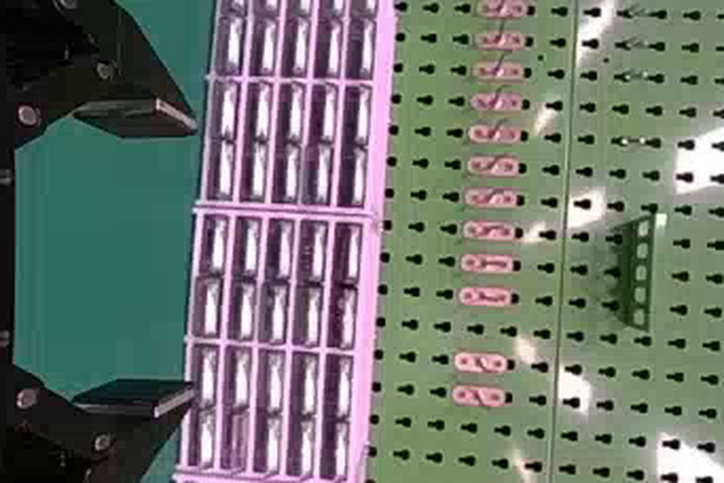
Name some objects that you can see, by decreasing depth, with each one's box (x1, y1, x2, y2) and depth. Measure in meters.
1. pink plastic link: [476, 32, 525, 51], 0.709 m
2. pink plastic link: [474, 61, 525, 80], 0.707 m
3. pink plastic link: [470, 93, 523, 112], 0.705 m
4. pink plastic link: [468, 125, 523, 144], 0.702 m
5. pink plastic link: [468, 157, 521, 176], 0.702 m
6. pink plastic link: [466, 189, 521, 208], 0.701 m
7. pink plastic link: [464, 220, 517, 241], 0.698 m
8. pink plastic link: [461, 254, 514, 273], 0.695 m
9. pink plastic link: [459, 288, 514, 307], 0.693 m
10. pink plastic link: [455, 352, 508, 375], 0.693 m
11. pink plastic link: [453, 386, 508, 409], 0.690 m

